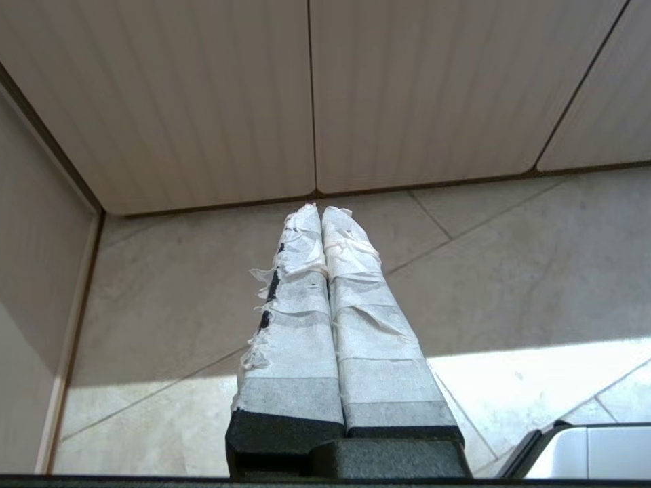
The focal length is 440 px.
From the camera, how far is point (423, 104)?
719 mm

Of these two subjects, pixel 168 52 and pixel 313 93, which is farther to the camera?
pixel 313 93

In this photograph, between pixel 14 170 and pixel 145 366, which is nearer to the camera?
pixel 14 170

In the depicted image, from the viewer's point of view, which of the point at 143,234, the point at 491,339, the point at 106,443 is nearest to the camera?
the point at 106,443

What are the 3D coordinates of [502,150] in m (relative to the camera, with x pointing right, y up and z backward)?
(0.320, 0.170, -0.842)

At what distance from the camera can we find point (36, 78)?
1.862 feet

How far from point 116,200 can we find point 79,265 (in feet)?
0.47

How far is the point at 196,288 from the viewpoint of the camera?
0.82 meters

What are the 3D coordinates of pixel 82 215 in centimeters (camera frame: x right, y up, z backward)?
(-48.2, 5.6, -83.1)

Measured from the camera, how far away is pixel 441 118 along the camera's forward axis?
751mm

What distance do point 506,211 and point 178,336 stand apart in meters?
0.68

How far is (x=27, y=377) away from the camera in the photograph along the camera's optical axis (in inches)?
24.33

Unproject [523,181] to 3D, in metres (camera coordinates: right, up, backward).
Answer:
(0.403, 0.129, -0.951)

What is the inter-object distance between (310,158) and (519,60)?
0.35 meters

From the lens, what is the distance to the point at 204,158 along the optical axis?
0.75 meters

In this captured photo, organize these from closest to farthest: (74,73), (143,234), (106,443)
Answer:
(74,73)
(106,443)
(143,234)

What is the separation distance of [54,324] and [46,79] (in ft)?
1.28

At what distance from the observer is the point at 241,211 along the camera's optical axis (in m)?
0.92

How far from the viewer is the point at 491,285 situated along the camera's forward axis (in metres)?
0.82

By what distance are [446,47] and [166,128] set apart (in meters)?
0.43

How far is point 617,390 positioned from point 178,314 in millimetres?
728

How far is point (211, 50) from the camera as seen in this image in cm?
57.9
